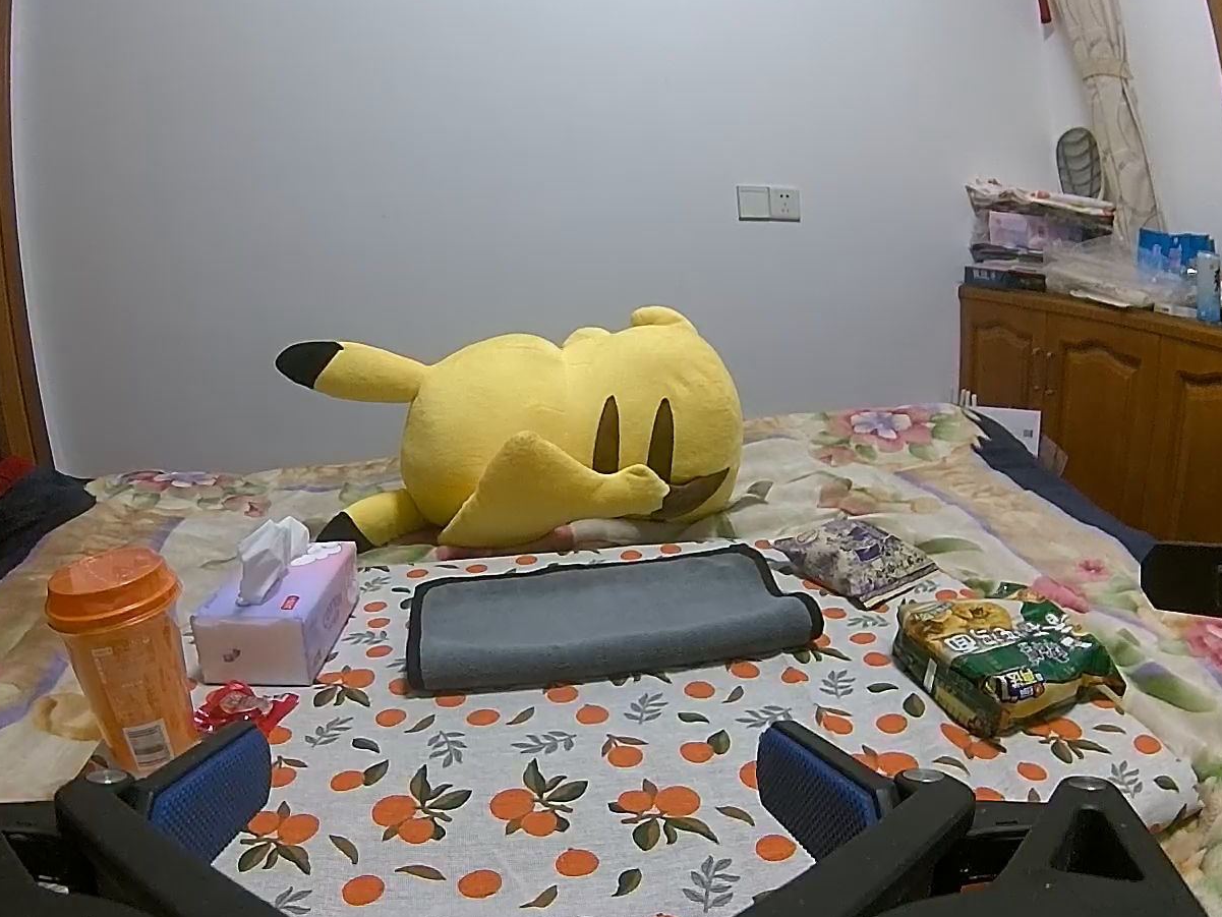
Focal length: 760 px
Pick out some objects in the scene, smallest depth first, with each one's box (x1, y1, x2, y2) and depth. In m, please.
- orange plastic cup: [46, 548, 198, 776], 0.363 m
- green snack bag: [892, 589, 1126, 738], 0.404 m
- red candy wrapper: [193, 681, 299, 735], 0.484 m
- tissue box: [191, 542, 357, 685], 0.515 m
- gray cloth mat: [407, 546, 823, 692], 0.559 m
- yellow pikachu plush toy: [277, 307, 742, 551], 0.716 m
- clear plastic bag: [1046, 239, 1195, 308], 1.209 m
- clear plastic bag: [966, 181, 1114, 260], 1.532 m
- white wall switch: [737, 185, 773, 221], 1.710 m
- white wall switch: [767, 187, 802, 222], 1.711 m

